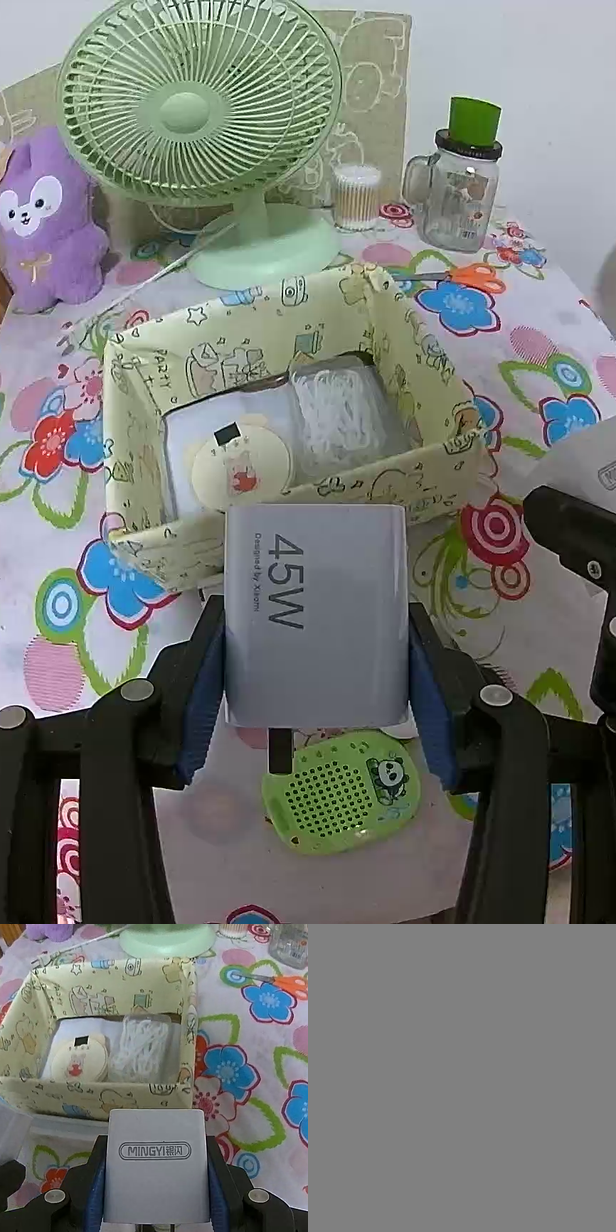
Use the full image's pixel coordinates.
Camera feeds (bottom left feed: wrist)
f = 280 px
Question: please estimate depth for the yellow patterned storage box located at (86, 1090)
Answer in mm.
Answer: 205 millimeters.

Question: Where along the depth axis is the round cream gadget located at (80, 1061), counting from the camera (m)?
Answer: 0.311 meters.

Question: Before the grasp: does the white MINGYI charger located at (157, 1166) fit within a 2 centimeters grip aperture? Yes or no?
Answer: No.

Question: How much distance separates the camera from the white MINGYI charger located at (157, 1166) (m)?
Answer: 0.096 meters.

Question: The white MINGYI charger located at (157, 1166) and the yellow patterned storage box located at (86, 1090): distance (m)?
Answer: 0.124 meters.

